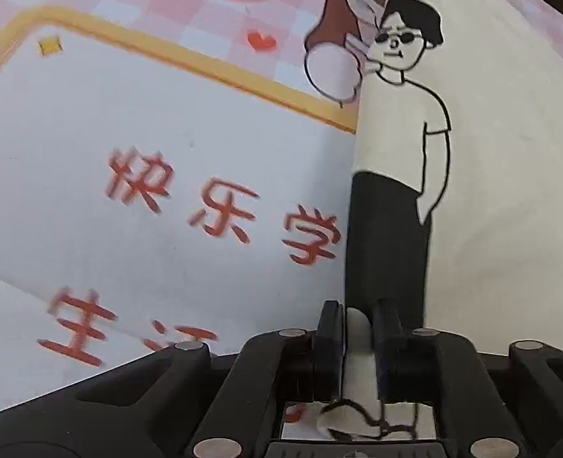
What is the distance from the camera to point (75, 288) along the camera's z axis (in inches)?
6.19

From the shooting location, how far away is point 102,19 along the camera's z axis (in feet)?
0.704

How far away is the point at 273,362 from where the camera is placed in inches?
3.63

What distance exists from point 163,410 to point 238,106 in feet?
0.551

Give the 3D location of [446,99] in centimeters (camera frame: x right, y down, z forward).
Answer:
(8.8, -7.0, 23.7)

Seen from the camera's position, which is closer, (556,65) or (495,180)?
(495,180)

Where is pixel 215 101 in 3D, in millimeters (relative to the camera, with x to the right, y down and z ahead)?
(-32, -58, 213)

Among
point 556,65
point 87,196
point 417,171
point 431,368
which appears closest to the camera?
point 431,368

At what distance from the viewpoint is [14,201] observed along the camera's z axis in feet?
0.532

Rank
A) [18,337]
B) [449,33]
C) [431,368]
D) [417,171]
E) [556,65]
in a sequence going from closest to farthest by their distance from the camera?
[431,368]
[18,337]
[417,171]
[449,33]
[556,65]

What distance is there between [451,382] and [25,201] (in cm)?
15.9

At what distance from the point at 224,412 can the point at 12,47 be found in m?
0.204

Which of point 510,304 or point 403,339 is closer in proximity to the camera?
point 403,339

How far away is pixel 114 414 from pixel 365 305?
0.367ft

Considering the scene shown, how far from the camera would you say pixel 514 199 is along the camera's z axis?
0.218 m

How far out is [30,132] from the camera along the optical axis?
0.579ft

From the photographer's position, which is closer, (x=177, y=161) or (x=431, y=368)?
(x=431, y=368)

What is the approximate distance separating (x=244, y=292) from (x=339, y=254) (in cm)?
4.5

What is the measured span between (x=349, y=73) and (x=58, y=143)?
0.520 feet

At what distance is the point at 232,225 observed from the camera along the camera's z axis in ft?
0.616

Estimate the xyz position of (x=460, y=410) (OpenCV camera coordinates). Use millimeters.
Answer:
(28, 30, 69)

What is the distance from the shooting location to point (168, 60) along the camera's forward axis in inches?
8.49

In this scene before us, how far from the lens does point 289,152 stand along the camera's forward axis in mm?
213
